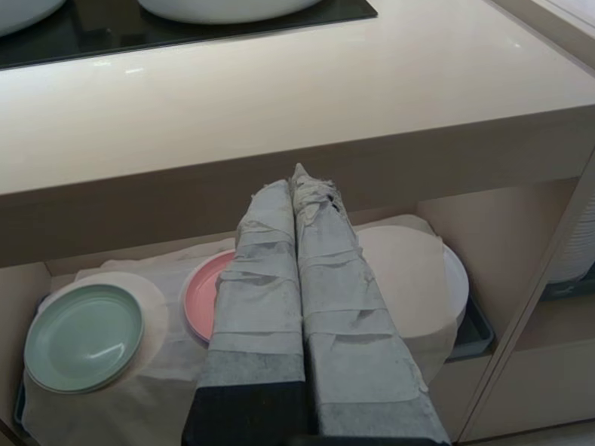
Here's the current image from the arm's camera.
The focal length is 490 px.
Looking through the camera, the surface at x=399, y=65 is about 21.5 inches away.
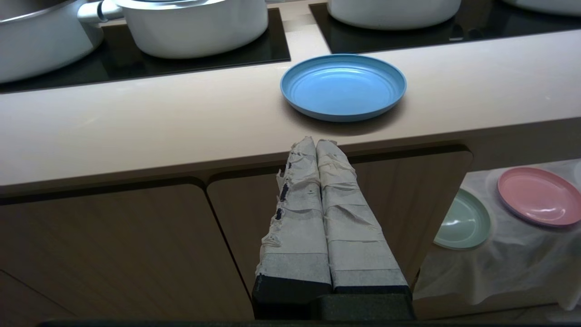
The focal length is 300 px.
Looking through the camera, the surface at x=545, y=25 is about 25.2 inches away.
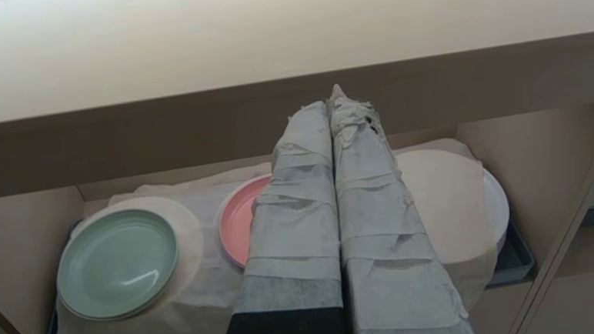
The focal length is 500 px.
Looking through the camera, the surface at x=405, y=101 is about 18.9 inches away.
